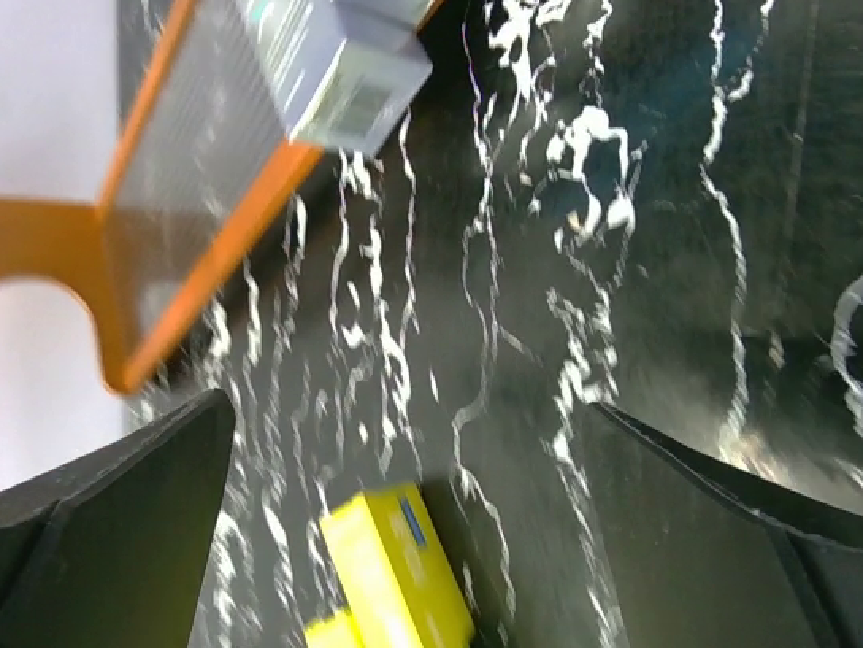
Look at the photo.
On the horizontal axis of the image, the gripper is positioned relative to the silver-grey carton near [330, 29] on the right.
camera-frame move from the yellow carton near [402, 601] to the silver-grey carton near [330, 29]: 2.3 cm left, 20.2 cm up and 3.9 cm back
